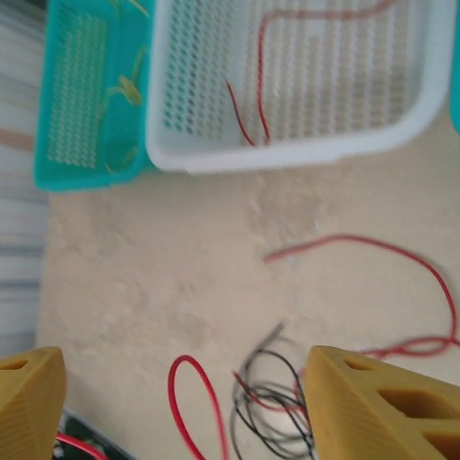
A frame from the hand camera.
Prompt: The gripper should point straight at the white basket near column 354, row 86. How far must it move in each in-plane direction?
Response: Right by 6.1 inches / up by 1.3 inches

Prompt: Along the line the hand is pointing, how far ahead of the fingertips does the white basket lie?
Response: 12.0 inches

